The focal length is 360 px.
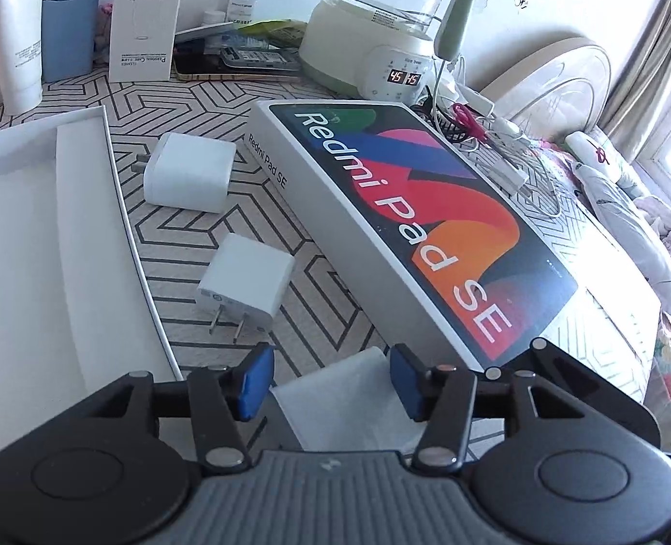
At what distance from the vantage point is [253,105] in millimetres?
256

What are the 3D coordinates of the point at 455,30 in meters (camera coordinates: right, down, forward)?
(0.127, -0.253, 0.301)

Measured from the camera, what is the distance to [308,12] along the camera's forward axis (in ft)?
1.452

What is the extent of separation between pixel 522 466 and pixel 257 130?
0.271m

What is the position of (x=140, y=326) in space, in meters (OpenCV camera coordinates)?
(-0.080, 0.022, 0.132)

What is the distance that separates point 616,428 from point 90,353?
17.0cm

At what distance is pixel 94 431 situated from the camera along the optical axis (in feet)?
0.187

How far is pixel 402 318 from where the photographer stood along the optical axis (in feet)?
0.625

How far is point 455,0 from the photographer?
0.922ft

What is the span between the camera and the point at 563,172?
1.110 meters

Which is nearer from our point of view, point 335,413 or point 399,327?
point 335,413

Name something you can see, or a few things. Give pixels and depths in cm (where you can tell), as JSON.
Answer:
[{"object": "kettle", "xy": [373, 42], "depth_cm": 33.7}, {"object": "open tray", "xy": [35, 240], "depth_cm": 16.1}, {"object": "carton", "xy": [146, 23], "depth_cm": 25.6}, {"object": "bench", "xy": [209, 240]}, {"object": "tablet box", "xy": [422, 221], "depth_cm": 22.4}]

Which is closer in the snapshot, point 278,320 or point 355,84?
point 278,320

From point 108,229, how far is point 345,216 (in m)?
0.131

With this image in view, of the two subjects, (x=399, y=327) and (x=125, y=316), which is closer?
(x=125, y=316)

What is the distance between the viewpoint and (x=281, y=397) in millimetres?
133

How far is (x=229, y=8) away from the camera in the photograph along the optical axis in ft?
1.214

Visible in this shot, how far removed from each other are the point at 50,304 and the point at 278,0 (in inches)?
19.12
